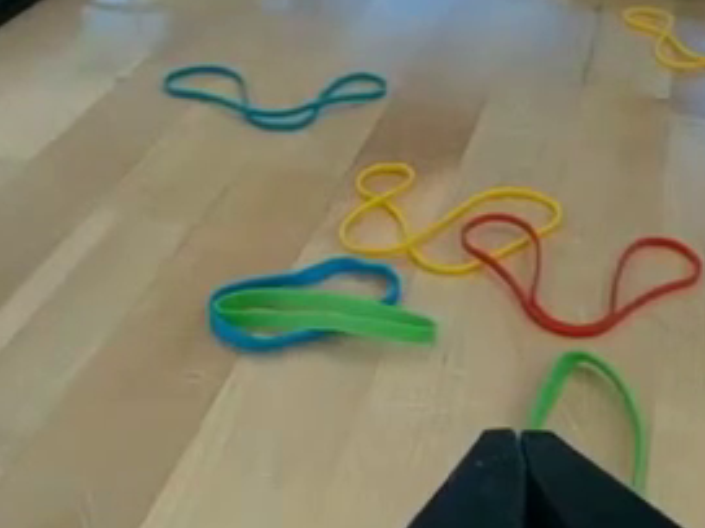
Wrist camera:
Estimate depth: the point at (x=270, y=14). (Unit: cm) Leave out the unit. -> 52.9
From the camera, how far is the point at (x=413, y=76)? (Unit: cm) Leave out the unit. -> 46.2
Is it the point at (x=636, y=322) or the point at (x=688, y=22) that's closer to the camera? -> point at (x=636, y=322)
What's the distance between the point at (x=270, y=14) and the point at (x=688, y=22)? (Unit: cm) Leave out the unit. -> 26.0
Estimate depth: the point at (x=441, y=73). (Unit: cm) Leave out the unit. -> 46.5
